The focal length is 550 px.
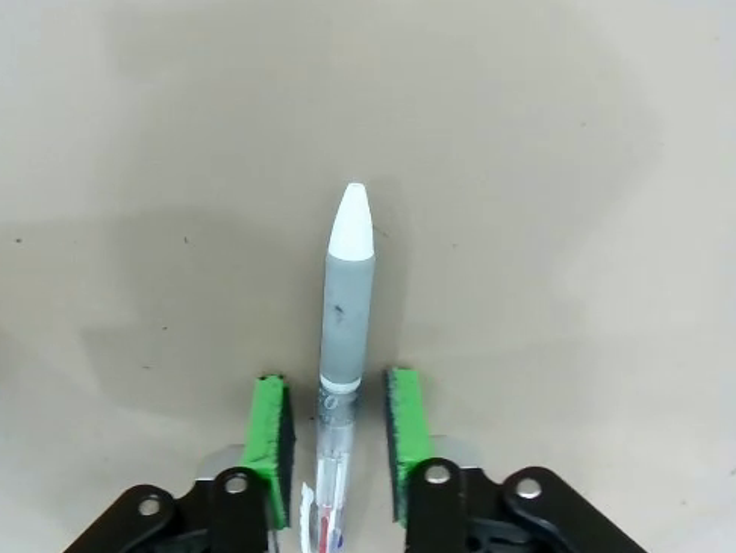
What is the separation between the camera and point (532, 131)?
11.9 cm

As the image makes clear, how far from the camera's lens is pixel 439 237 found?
0.427ft

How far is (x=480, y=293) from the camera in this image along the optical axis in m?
0.138

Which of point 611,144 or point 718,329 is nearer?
point 611,144

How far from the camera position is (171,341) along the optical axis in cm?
14.0

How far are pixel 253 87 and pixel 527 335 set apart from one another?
3.73 inches

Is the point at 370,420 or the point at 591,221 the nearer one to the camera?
the point at 591,221

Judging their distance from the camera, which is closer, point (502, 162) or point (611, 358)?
point (502, 162)

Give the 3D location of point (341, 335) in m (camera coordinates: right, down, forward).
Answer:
(-0.006, 0.014, 0.132)

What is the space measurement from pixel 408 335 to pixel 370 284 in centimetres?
2.2

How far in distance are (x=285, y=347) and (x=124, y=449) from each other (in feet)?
0.226

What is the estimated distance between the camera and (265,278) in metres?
0.133

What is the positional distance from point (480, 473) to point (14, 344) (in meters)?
0.133

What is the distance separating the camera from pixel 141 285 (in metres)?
0.131

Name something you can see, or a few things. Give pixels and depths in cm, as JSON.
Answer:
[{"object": "grey pen", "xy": [341, 323], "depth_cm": 13.0}]

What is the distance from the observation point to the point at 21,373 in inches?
5.63

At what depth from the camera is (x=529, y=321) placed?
14.4 cm

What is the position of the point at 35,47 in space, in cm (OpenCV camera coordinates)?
(-7.4, -5.3, 10.1)
